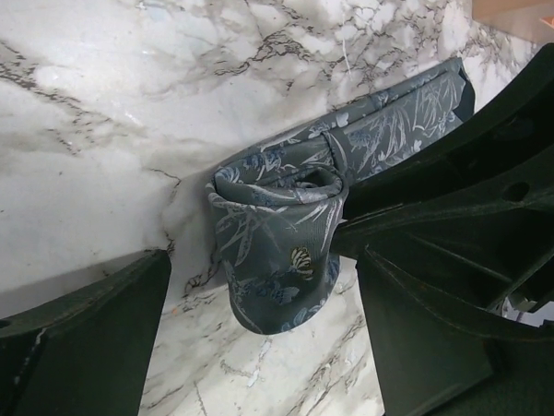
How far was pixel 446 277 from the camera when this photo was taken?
6.80 inches

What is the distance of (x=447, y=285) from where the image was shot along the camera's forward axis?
0.561ft

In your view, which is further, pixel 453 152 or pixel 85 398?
pixel 453 152

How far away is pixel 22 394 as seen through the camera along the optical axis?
65 millimetres

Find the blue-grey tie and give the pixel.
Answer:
(285, 254)

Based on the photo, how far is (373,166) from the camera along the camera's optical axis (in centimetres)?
24.6

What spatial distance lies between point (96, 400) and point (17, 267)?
0.056m

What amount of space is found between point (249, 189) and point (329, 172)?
0.236 ft

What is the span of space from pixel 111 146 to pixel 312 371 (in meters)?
0.189

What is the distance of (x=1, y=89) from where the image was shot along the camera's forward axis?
0.361 feet

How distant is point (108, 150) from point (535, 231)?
171mm

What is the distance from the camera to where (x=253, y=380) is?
20.1cm

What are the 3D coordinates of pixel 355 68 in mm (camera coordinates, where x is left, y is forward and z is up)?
(-51, 236, 91)

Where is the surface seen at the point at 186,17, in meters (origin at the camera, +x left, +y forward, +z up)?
(0.037, 0.150, 0.079)

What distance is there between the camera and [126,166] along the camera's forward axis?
139 millimetres

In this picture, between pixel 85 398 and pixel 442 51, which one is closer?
pixel 85 398

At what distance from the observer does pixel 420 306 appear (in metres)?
0.086

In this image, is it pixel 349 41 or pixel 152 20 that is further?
pixel 349 41
